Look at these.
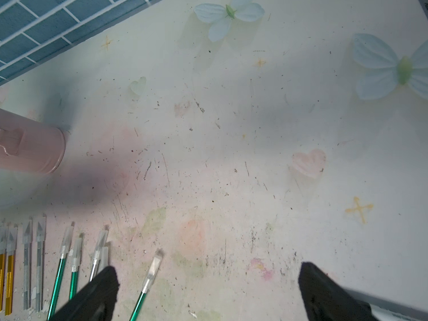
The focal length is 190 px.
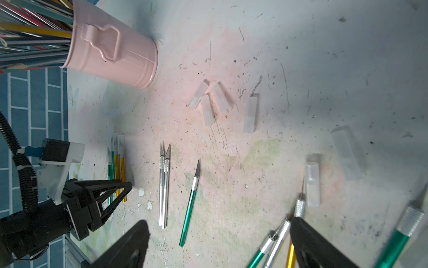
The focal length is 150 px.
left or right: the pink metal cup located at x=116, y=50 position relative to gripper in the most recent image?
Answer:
left
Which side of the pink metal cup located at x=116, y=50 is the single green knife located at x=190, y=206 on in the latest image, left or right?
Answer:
right
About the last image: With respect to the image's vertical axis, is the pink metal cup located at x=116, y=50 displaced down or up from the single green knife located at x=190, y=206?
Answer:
up
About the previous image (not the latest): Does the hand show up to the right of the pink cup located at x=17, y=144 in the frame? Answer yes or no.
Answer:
yes
